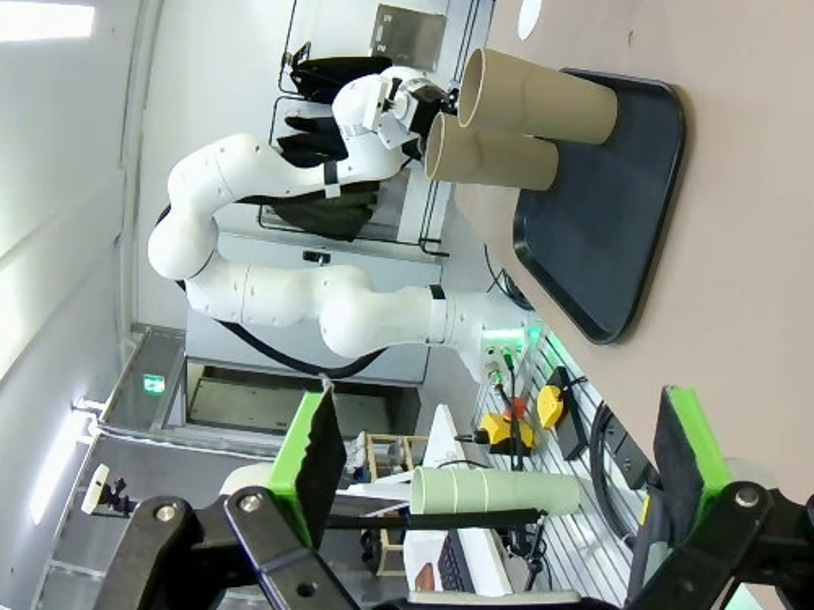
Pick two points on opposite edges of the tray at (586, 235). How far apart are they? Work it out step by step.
Actual size: about 26.5 cm
Opposite edges: (561, 307), (636, 80)
Size in pixels = sqrt((636 - 561)^2 + (307 - 80)^2) = 239 px
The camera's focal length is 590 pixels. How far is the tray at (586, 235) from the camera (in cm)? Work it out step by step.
Distance = focal length * actual size / size in pixels = 590 * 26.5 / 239 = 65.4 cm
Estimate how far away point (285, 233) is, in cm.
431.7
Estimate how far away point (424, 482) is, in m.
0.789
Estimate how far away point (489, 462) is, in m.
1.130
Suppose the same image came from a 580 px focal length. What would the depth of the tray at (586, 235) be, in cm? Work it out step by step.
Distance = focal length * actual size / size in pixels = 580 * 26.5 / 239 = 64.3 cm
